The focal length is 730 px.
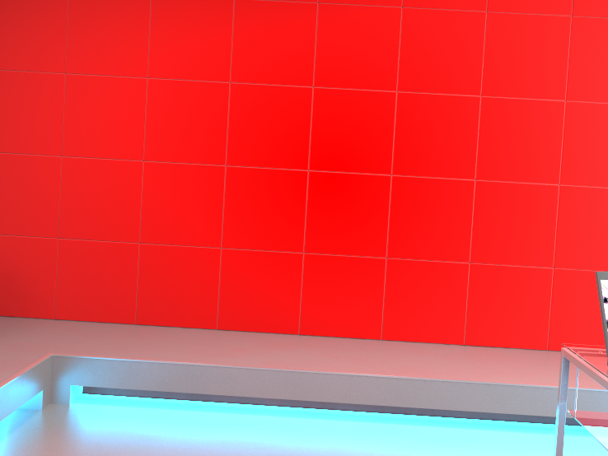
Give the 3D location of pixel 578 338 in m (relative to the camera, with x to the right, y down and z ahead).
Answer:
(1.65, 0.66, 4.40)

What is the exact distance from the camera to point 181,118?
173 inches

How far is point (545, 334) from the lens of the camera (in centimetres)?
440

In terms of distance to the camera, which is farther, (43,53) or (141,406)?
(43,53)

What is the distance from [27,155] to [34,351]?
130 centimetres

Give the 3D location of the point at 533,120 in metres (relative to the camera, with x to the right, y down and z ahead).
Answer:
(1.36, -0.64, 4.31)

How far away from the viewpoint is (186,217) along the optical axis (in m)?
4.43

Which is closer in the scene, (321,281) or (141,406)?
(141,406)

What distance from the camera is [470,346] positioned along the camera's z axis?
4395mm

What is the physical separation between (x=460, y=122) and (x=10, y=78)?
272 cm

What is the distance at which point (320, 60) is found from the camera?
4.33 m

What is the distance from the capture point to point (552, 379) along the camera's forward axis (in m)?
3.76

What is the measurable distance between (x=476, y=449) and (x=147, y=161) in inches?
97.2

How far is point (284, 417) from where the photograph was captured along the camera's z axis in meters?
3.70

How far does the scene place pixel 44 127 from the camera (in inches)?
174

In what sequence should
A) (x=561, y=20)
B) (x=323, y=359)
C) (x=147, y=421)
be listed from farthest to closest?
(x=561, y=20), (x=323, y=359), (x=147, y=421)

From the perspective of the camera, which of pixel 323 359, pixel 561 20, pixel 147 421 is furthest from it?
pixel 561 20

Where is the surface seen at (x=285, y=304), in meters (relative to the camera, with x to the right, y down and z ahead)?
(-0.11, 0.47, 4.44)

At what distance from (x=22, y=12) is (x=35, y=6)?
0.09m

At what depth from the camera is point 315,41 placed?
14.2ft

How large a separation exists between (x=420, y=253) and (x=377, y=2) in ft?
4.97

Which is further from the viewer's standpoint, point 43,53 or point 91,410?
point 43,53

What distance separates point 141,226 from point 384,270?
4.90ft
